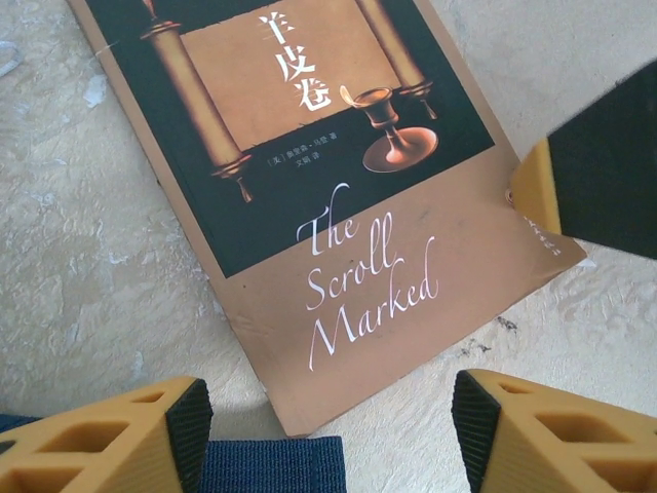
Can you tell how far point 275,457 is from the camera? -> 136 millimeters
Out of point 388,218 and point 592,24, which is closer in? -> point 388,218
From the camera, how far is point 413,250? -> 160 millimeters
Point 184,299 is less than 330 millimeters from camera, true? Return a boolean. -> true
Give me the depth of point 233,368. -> 155 millimeters
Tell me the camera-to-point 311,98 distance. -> 171 millimeters
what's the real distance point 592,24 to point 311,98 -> 197 millimeters
